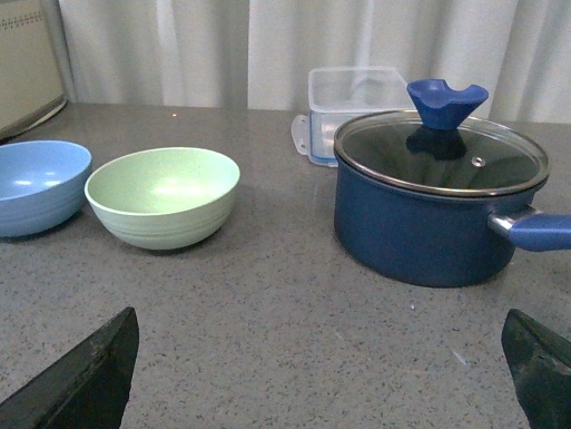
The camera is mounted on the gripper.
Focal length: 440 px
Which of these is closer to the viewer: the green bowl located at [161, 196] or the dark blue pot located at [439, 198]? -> The dark blue pot.
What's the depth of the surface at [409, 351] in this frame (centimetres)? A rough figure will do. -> Approximately 29cm.
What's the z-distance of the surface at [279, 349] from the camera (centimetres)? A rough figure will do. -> Close to 29cm.
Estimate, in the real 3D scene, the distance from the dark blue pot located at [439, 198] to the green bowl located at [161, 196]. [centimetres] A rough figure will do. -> Just about 27cm.
